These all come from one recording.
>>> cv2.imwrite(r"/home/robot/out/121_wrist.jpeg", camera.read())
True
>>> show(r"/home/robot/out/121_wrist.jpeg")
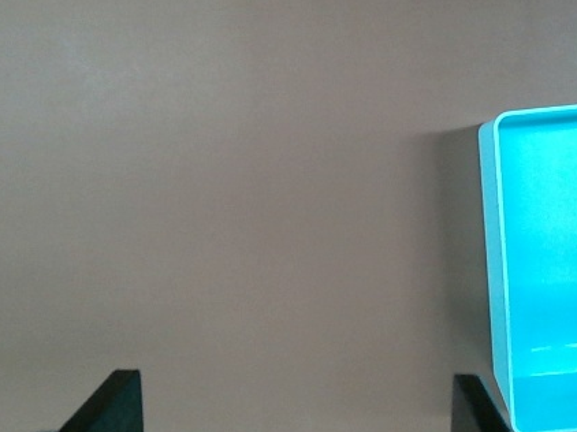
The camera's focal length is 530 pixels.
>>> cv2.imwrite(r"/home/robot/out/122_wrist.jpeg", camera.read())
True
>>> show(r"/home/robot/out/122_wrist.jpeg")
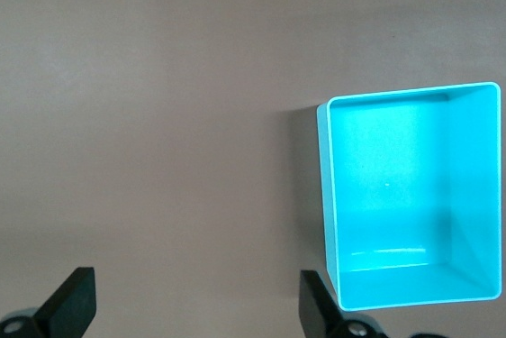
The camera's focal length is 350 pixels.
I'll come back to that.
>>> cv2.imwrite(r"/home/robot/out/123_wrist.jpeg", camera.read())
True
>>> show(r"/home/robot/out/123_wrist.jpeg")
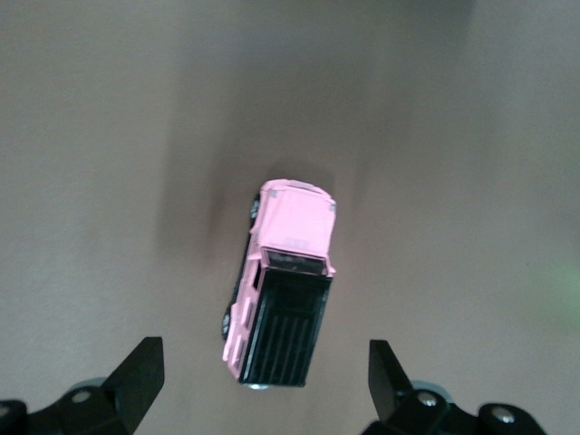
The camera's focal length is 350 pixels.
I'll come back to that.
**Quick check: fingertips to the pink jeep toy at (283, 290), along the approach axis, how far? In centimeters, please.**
about 3.8 cm

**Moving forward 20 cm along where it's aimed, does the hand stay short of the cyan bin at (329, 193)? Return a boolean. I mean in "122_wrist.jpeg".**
true

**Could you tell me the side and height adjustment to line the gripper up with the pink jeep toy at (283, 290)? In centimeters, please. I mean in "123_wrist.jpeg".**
0.6 cm right, 1.5 cm up

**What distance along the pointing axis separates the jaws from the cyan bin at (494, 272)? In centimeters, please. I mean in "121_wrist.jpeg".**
about 38.5 cm

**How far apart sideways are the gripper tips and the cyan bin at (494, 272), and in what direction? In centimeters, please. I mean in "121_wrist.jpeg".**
18.0 cm right

